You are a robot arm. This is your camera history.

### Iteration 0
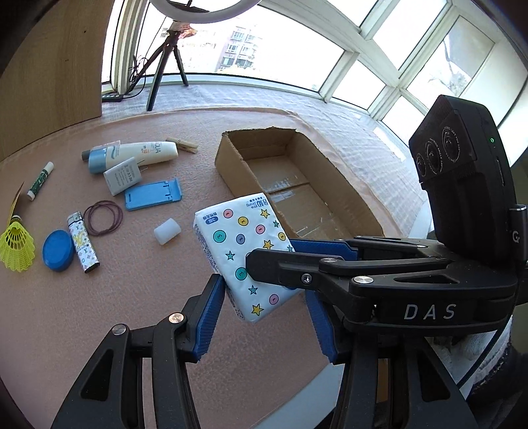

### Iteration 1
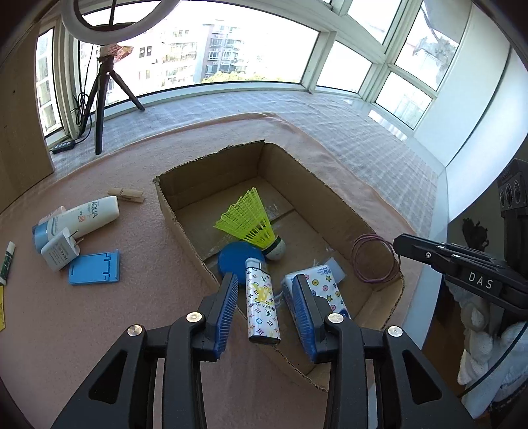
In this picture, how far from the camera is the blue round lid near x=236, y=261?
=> 20.9 centimetres
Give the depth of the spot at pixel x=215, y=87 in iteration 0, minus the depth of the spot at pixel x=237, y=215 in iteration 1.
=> 30.9 centimetres
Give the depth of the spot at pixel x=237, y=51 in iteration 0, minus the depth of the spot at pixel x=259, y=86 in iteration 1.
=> -12.2 centimetres
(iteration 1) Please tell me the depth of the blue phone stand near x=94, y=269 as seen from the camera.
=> 16.7 centimetres
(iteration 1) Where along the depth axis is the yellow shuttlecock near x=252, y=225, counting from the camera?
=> 21.4 centimetres
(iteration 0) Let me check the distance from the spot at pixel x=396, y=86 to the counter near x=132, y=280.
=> 179.8 centimetres
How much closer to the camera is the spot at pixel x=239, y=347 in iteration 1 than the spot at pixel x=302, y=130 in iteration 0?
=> 34.6 centimetres
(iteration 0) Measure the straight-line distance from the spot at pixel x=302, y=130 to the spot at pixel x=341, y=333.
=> 55.4 centimetres
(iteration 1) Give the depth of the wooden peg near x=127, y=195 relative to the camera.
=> 22.8 centimetres
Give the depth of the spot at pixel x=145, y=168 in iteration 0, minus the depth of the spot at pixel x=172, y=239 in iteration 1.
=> 3.8 centimetres
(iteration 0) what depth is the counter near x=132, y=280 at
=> 18.0 centimetres
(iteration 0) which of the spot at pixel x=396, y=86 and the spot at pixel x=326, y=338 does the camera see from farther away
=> The spot at pixel x=396, y=86
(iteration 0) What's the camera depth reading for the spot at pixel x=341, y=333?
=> 6.3 centimetres
